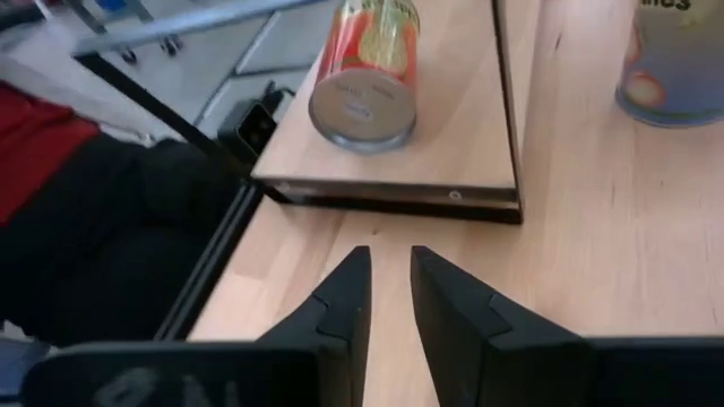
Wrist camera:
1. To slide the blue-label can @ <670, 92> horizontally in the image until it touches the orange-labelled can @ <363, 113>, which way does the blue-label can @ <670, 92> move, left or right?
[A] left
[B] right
A
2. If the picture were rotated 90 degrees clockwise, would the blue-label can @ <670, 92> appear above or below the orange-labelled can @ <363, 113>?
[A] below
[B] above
A
